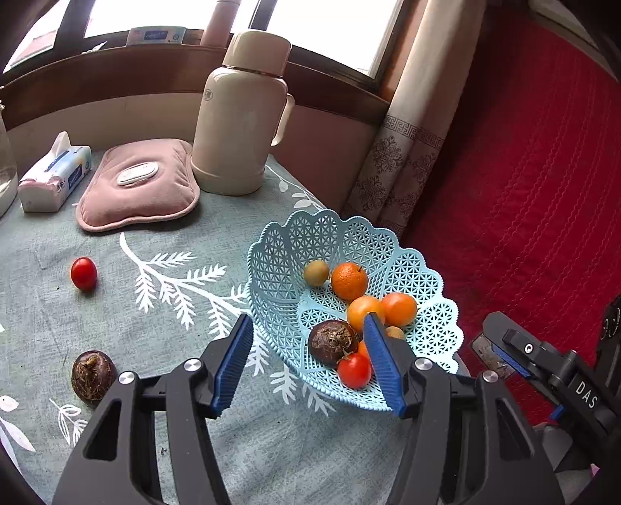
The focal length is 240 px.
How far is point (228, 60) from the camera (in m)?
0.224
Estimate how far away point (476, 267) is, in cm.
77.6
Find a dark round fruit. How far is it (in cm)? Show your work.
Pixel: (330, 339)
Opposite edges: (312, 355), (351, 326)
Size in the image = sqrt((351 - 312)^2 + (355 - 326)^2) = 49 px
Real size ≈ 4.0 cm
Distance = focal length * real size / size in the image = 240 * 4.0 / 49 = 19.6 cm
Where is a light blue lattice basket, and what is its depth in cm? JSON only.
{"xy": [285, 309], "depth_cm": 21.6}
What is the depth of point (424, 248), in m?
0.952
